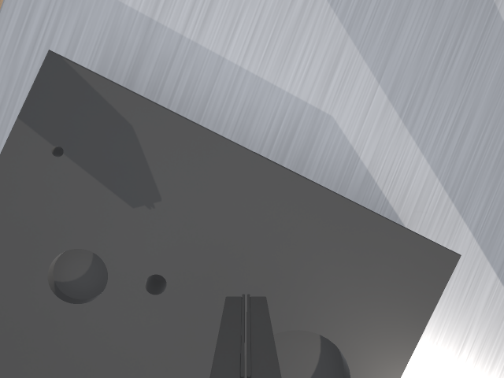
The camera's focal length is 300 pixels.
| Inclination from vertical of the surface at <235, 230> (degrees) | 90 |
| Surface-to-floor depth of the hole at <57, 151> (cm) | 0.6 |
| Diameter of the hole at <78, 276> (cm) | 2.1 |
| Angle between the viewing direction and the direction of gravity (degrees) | 8 |
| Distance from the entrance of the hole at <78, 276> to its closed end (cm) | 0.4 |
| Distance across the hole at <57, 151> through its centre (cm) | 0.4 |
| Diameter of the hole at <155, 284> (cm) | 0.8 |
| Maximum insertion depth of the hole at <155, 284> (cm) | 1.5 |
